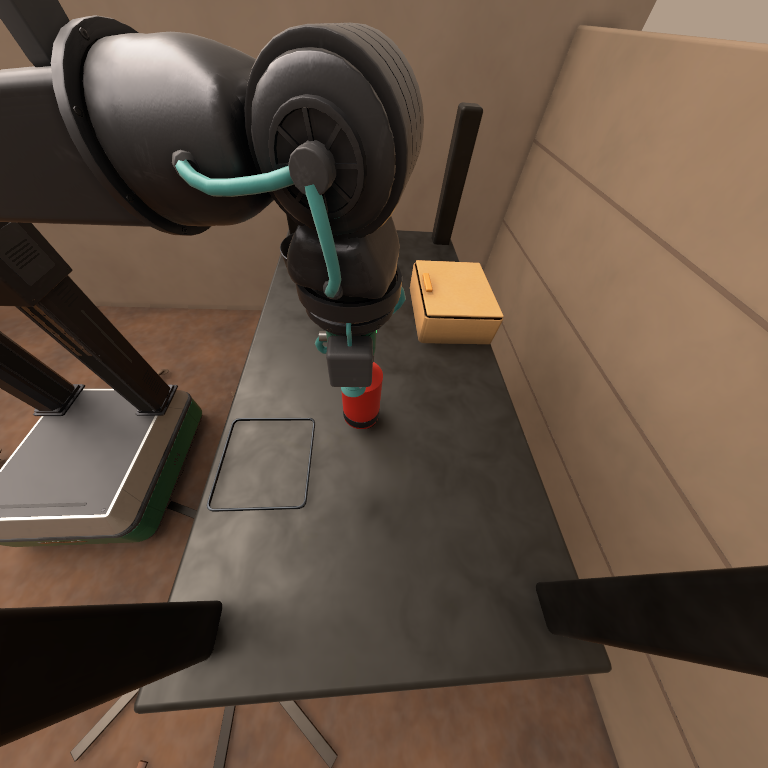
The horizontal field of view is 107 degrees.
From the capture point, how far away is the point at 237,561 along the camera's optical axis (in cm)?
34.4

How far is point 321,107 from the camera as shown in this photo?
9.5 centimetres

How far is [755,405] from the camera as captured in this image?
0.53 m

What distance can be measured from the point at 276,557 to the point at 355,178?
399 millimetres

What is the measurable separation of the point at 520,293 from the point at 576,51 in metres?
0.80

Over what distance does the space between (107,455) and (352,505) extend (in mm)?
1080

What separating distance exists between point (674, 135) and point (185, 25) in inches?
58.11

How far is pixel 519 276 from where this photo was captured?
130.7 cm

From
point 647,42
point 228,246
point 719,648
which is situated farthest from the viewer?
point 228,246

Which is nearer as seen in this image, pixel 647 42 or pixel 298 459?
pixel 298 459

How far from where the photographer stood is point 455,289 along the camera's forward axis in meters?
0.59

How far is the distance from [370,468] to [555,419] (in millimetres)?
921

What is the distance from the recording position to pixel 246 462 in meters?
0.42

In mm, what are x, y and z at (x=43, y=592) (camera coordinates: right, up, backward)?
(-1129, -691, -938)

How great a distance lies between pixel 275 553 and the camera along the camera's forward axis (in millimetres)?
352

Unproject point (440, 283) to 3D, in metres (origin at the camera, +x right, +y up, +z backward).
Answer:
(0.120, 0.214, -0.602)

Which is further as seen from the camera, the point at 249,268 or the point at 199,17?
the point at 249,268

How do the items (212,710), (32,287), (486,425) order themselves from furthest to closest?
1. (212,710)
2. (32,287)
3. (486,425)

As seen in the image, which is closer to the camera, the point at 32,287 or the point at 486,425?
the point at 486,425

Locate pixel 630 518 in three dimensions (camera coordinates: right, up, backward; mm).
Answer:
(668, -365, -766)

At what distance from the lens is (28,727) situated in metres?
0.13

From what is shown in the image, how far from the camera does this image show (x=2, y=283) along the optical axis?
587 millimetres

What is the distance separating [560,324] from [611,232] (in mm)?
308
